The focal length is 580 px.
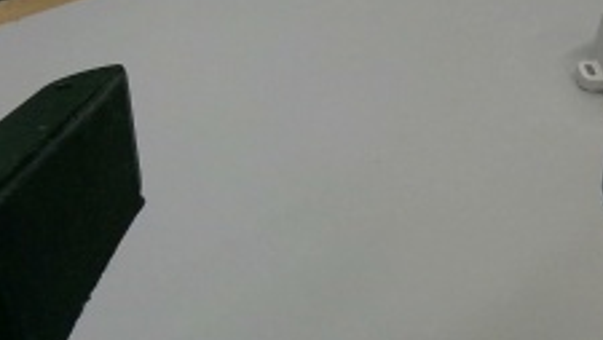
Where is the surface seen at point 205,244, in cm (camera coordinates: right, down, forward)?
(-4.0, 3.1, 24.7)

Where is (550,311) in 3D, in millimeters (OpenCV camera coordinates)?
(87, 49, 201)

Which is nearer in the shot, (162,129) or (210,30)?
(162,129)

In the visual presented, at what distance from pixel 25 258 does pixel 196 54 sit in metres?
0.31

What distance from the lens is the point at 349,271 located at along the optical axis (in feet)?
0.74

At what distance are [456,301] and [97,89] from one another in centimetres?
15.9

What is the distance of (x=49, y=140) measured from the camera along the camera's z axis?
0.08 metres

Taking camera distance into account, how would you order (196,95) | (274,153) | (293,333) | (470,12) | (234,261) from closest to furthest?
(293,333), (234,261), (274,153), (196,95), (470,12)

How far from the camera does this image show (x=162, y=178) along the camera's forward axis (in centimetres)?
28.4

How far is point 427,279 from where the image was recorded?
0.22 m

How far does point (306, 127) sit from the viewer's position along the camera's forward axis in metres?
0.30

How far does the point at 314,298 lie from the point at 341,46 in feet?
0.61

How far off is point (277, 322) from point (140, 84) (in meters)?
0.20

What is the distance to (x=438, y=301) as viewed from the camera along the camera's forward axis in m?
0.21

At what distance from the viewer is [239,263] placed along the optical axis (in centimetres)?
23.7

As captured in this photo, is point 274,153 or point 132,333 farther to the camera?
point 274,153

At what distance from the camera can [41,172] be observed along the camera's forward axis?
0.243 feet

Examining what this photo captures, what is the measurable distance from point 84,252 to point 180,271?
0.16 m

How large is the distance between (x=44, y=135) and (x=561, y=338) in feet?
0.58

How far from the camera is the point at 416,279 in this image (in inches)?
8.63

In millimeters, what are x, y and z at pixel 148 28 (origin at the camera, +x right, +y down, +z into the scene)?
(-108, -101, 413)

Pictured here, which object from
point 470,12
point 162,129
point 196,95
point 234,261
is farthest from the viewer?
point 470,12

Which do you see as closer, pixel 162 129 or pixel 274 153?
pixel 274 153
